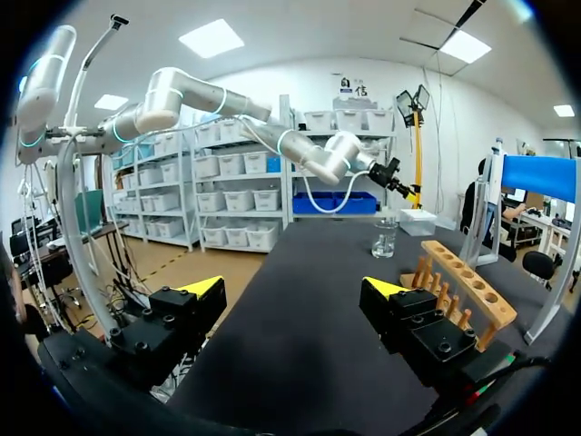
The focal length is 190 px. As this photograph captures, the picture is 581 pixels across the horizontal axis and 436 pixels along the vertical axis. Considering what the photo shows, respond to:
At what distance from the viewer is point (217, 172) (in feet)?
6.817

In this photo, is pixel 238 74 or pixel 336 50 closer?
pixel 336 50

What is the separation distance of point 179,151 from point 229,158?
2.446 ft

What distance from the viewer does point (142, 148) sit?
2.378 m

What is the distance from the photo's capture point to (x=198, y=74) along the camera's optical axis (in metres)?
2.105

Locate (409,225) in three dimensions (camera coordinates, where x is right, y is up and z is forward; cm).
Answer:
(39.4, -4.7, 56.9)

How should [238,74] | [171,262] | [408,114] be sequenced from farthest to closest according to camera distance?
[238,74] > [171,262] > [408,114]

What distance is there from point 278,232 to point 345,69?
92.82 inches

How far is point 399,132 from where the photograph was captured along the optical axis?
79.72 inches

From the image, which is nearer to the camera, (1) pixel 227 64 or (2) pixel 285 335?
(2) pixel 285 335

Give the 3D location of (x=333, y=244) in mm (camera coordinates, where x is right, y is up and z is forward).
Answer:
(113, -94, 539)

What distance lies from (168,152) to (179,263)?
148.0 cm

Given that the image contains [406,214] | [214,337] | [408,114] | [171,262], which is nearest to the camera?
[214,337]

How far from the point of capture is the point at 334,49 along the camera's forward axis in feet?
5.859

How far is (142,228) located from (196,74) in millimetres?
2647

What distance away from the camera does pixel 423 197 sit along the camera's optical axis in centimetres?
212.3

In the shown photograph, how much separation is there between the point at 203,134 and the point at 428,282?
242.4 cm

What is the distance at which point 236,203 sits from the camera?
6.833 ft

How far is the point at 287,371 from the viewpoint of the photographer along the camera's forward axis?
160 mm

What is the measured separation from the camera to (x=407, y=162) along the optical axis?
2.103 m

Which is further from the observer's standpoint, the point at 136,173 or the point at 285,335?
the point at 136,173

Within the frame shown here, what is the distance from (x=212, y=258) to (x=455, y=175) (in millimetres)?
3442

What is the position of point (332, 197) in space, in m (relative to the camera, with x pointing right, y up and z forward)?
(0.436, 0.165, 2.147)
